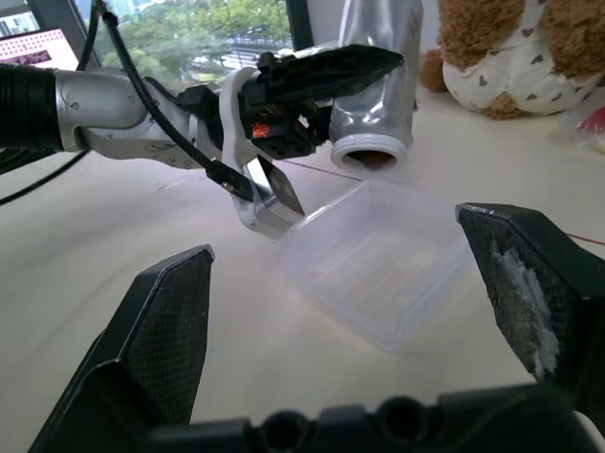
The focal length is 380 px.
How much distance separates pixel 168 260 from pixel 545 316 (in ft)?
0.251

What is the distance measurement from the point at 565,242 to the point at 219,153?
22.8cm

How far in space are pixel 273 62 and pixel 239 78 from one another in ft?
0.086

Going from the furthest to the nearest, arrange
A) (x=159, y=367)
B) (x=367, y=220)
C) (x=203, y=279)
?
(x=367, y=220) → (x=203, y=279) → (x=159, y=367)

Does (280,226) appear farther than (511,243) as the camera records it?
Yes

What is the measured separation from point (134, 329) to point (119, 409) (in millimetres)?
13

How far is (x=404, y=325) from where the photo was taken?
0.221 m

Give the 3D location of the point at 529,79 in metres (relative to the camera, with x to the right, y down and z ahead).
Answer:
(0.230, -0.149, 0.381)

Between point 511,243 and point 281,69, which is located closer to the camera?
point 511,243

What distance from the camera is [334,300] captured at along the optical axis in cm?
24.4

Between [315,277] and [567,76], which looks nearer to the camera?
[315,277]

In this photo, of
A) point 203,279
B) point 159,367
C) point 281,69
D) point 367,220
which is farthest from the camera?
point 367,220

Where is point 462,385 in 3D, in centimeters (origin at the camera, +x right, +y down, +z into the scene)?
(7.9, 7.9, 18.7)

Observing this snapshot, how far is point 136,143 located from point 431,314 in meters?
0.223

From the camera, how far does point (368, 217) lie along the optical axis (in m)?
0.321

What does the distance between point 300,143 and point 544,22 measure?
28.2 centimetres

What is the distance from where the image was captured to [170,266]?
81 mm

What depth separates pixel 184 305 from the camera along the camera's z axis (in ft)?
0.265

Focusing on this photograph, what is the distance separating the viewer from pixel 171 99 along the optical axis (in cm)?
25.4

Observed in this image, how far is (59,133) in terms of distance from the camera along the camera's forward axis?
24.0cm

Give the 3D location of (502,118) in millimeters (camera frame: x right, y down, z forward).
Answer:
(231, -124, 434)

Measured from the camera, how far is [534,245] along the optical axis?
6.7cm

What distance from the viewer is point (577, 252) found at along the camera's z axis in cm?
6.4
